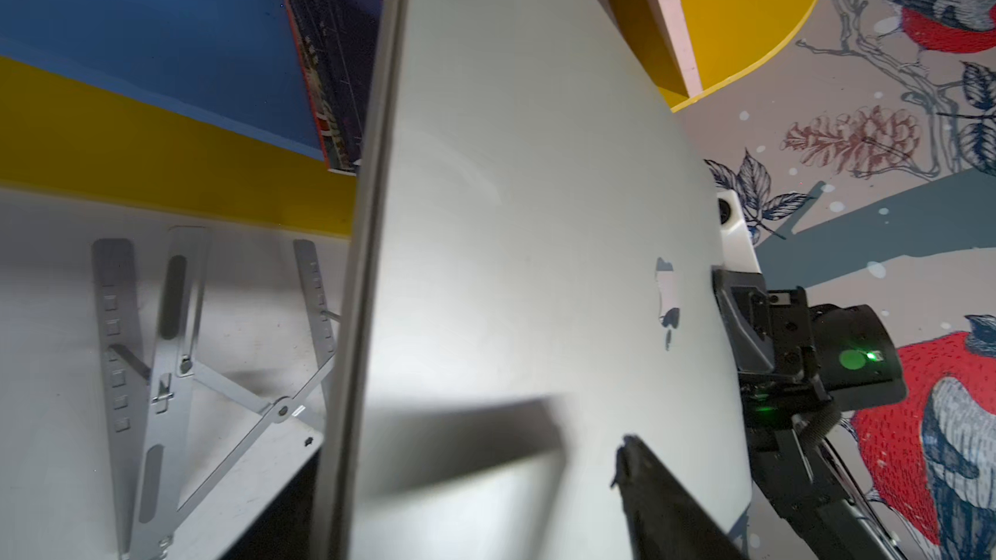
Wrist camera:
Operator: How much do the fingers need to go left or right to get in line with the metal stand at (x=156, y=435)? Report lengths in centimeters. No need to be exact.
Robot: Left: 20 centimeters
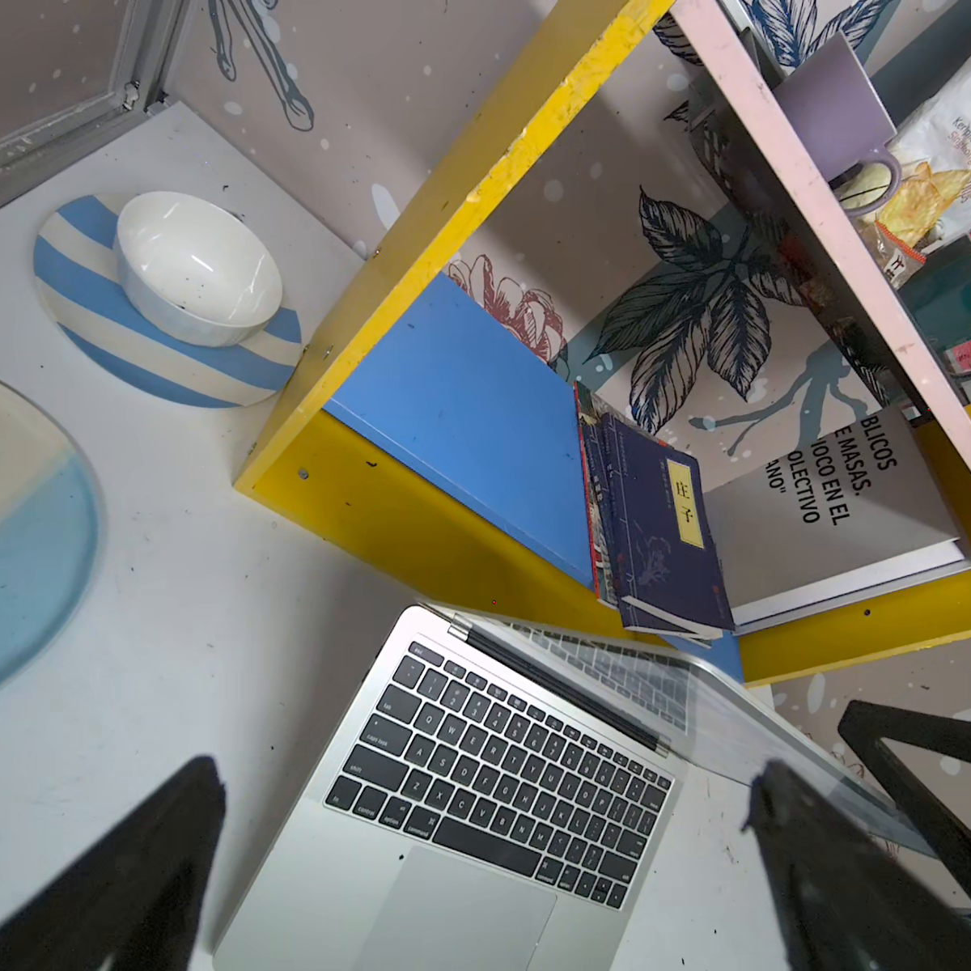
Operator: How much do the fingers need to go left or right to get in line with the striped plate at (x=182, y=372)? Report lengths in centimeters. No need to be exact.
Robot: Left: 25 centimeters
